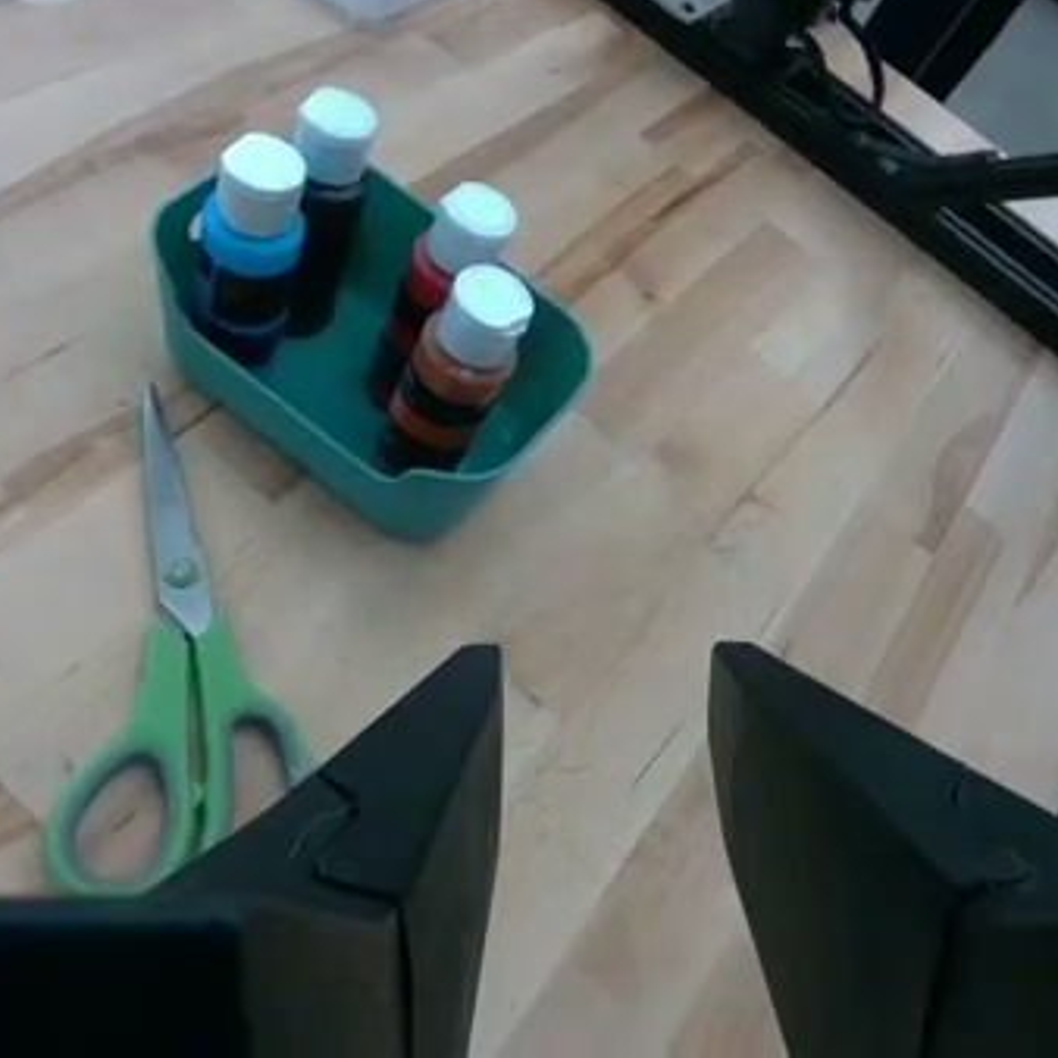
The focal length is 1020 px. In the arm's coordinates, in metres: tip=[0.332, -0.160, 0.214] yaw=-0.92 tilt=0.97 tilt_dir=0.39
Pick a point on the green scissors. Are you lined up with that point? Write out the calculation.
Green scissors: at (201, 687)
Spot straight below the gripper: (269, 977)
Offset right in the picture: about -0.033 m
Offset up in the picture: about 0.083 m
Picture right, in the arm's axes = (cos(yaw), sin(yaw)) = (cos(-0.92), sin(-0.92)) = (0.606, -0.796)
Picture up, in the arm's axes = (-sin(yaw), cos(yaw)) = (0.796, 0.606)
Move = offset right * picture right + offset up * picture up = -0.033 * (0.606, -0.796) + 0.083 * (0.796, 0.606) = (0.046, 0.077) m
Target = tip + move = (0.332, -0.160) + (0.046, 0.077) = (0.378, -0.083) m
Length of the move = sqrt(0.046^2 + 0.077^2) = 0.090 m
Lined up (within 0.02 m)? 0.090 >= 0.02, so no
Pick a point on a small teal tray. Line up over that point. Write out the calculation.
Small teal tray: at (283, 411)
Spot straight below the gripper: (269, 977)
Offset right in the picture: about -0.025 m
Offset up in the picture: about 0.177 m
Picture right, in the arm's axes = (cos(yaw), sin(yaw)) = (cos(-0.92), sin(-0.92)) = (0.606, -0.796)
Picture up, in the arm's axes = (-sin(yaw), cos(yaw)) = (0.796, 0.606)
Move = offset right * picture right + offset up * picture up = -0.025 * (0.606, -0.796) + 0.177 * (0.796, 0.606) = (0.126, 0.127) m
Target = tip + move = (0.332, -0.160) + (0.126, 0.127) = (0.458, -0.033) m
Length of the move = sqrt(0.126^2 + 0.127^2) = 0.179 m
Lined up before moving (within 0.02 m)? 0.179 >= 0.02, so no
